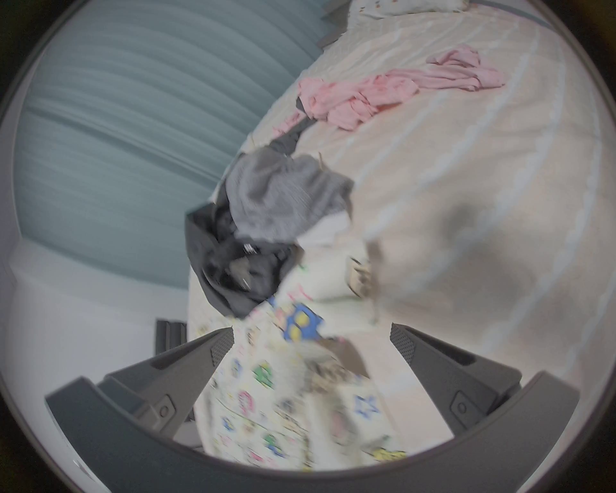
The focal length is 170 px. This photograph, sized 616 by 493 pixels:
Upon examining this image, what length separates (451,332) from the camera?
9.5 centimetres

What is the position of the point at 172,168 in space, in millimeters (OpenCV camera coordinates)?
(-1023, -590, 971)

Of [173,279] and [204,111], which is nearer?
[204,111]

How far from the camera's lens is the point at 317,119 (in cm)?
32.4

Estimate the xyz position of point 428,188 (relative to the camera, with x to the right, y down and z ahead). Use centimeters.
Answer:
(12.1, -5.8, 13.9)

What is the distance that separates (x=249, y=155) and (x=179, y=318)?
7.476 feet

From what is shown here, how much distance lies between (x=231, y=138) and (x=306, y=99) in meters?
1.054

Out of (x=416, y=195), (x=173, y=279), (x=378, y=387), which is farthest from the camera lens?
(x=173, y=279)

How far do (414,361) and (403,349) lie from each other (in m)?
0.011

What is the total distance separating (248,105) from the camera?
35.34 inches

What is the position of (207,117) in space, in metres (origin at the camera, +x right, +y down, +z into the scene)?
(-0.687, -0.882, 0.845)

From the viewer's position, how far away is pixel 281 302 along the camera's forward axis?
0.546 ft

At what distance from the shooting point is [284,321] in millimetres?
154

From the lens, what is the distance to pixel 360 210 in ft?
0.626

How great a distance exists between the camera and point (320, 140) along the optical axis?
300 millimetres

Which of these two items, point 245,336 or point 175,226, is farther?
point 175,226

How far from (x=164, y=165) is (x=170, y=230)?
643mm

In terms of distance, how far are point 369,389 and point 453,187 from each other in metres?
0.207

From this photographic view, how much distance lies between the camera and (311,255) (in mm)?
225

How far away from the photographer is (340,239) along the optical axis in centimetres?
19.7

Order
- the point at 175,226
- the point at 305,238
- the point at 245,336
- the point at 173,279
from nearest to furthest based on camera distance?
the point at 305,238, the point at 245,336, the point at 175,226, the point at 173,279

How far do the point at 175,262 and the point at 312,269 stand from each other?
2.080 m
